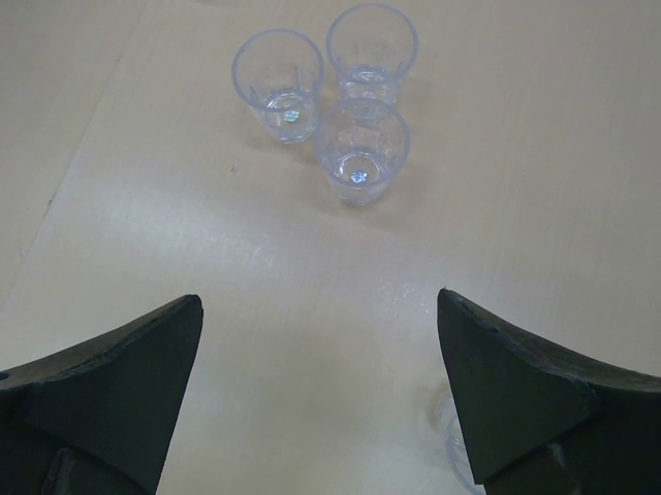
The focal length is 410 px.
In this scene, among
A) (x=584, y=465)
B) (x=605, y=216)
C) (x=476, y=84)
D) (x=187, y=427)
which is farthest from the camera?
(x=476, y=84)

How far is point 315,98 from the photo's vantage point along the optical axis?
30.5 centimetres

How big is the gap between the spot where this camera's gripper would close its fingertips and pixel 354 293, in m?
0.174

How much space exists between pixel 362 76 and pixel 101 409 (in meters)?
0.328

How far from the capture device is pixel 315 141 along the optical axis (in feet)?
1.110

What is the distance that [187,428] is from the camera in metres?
0.306

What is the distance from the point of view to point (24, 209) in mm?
340

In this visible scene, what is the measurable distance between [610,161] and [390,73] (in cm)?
19.8

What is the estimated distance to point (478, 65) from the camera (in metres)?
0.354

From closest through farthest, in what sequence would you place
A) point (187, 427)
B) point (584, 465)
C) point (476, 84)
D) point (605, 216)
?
point (584, 465), point (187, 427), point (605, 216), point (476, 84)

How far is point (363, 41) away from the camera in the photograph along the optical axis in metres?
0.333

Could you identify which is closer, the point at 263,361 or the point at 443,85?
the point at 263,361

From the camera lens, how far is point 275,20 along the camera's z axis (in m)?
0.367

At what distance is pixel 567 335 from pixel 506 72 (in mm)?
226

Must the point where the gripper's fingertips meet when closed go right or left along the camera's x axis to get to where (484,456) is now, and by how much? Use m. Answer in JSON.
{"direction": "right", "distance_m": 0.044}

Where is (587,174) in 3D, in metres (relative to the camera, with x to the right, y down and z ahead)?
(0.210, -0.063, 0.334)

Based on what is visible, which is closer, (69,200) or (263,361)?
(263,361)

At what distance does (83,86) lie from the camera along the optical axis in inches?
14.16

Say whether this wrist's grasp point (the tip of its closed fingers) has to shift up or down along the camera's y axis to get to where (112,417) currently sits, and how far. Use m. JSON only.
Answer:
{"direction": "down", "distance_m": 0.018}

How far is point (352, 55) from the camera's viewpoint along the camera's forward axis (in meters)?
0.338

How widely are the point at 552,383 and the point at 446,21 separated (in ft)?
1.233

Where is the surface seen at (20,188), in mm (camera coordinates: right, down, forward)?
(-266, -53, 344)

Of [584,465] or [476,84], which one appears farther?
[476,84]

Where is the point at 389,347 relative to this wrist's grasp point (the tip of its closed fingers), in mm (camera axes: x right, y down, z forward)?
(49, 55, 164)

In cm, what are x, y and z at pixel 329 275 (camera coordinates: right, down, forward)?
(-0.2, 2.0, 32.4)

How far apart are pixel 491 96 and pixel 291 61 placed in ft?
0.563

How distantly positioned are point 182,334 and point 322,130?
0.809ft
